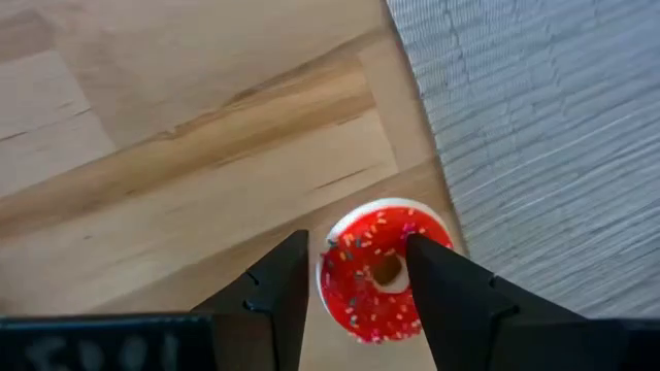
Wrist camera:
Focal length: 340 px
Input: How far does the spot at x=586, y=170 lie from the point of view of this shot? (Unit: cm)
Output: 13.7 cm, roughly.
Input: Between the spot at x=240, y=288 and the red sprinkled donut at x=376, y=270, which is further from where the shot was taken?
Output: The red sprinkled donut at x=376, y=270 is the more distant one.
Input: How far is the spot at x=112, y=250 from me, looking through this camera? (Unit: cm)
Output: Its depth is about 11.7 cm.
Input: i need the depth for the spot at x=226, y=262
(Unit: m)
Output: The spot at x=226, y=262 sits about 0.124 m away.
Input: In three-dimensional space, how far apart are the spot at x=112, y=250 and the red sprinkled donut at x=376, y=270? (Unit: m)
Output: About 0.093 m, straight-line.
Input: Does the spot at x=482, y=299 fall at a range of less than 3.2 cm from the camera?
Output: No.
